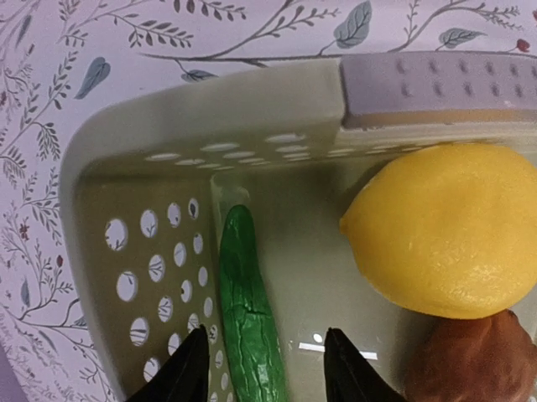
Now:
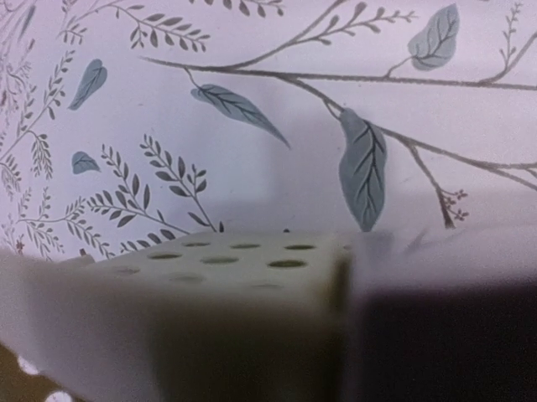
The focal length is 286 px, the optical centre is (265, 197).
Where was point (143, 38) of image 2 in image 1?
[139, 39]
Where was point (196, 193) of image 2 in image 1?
hidden
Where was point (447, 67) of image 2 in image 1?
[363, 44]
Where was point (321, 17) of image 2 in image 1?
[273, 18]
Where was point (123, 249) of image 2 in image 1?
hidden
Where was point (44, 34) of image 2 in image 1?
[44, 40]
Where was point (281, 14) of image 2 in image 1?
[244, 18]
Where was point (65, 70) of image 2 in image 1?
[69, 68]
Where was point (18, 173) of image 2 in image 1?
[22, 162]
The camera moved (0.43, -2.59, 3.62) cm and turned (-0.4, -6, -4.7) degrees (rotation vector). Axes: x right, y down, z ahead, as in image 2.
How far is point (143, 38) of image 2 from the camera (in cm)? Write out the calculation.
In image 1: (139, 39)
Lens distortion: too large to triangulate
Estimated depth ≈ 10.3 cm
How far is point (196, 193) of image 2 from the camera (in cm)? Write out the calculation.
In image 1: hidden, so can't triangulate
Estimated depth ≈ 10.2 cm
